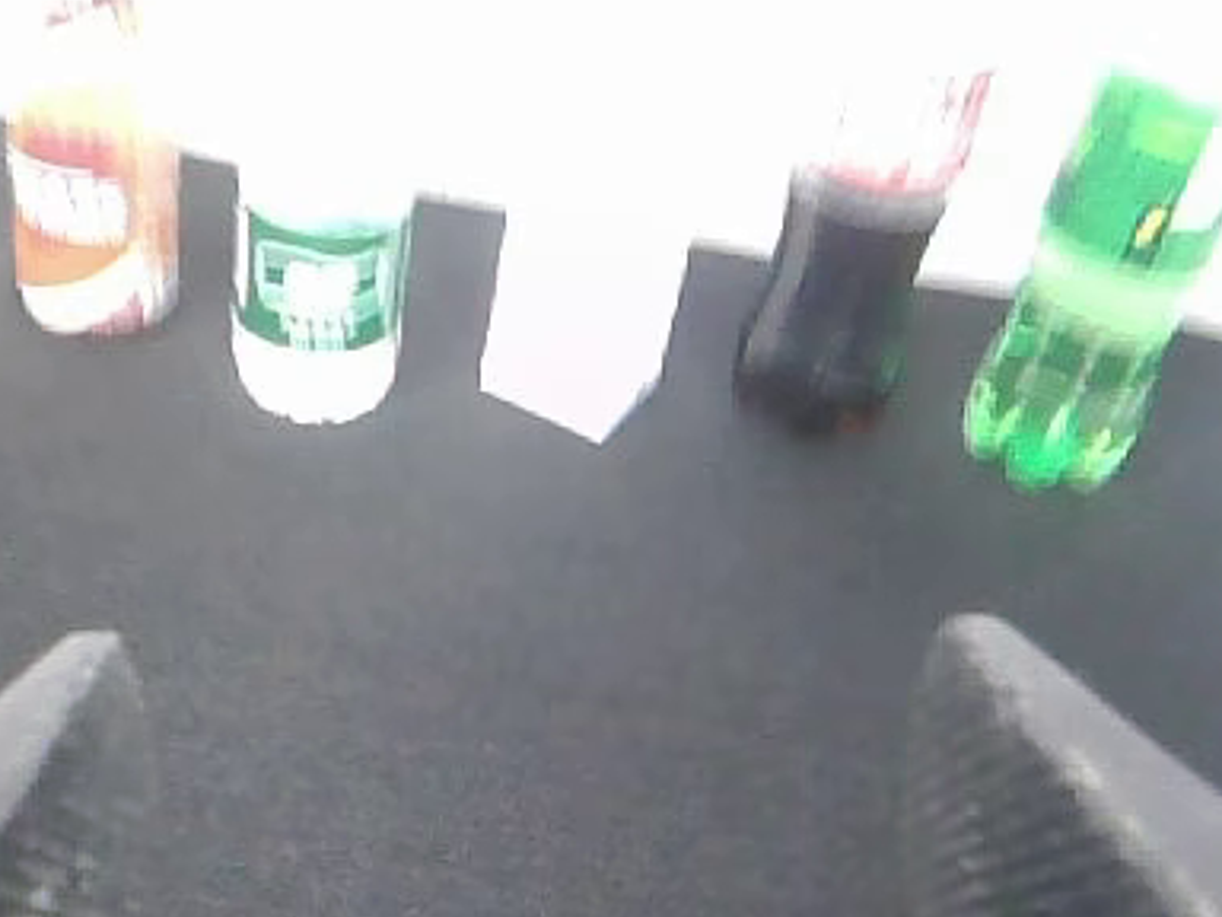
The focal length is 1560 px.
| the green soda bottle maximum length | 15.2cm |
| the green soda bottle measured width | 5.2cm |
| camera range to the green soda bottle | 52.2cm |
